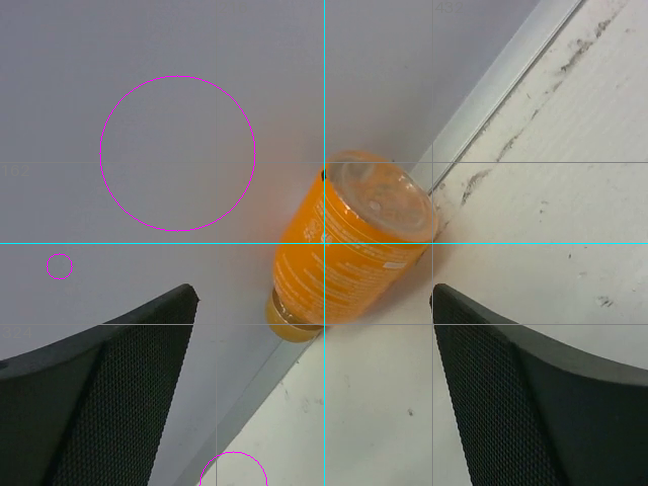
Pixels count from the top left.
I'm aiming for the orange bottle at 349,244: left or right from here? To line up with the orange bottle at 349,244, the gripper must shift right.
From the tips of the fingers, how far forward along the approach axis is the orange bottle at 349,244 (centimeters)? In the gripper's forward direction, the gap from the tips to the orange bottle at 349,244 measures 3.2 centimetres.
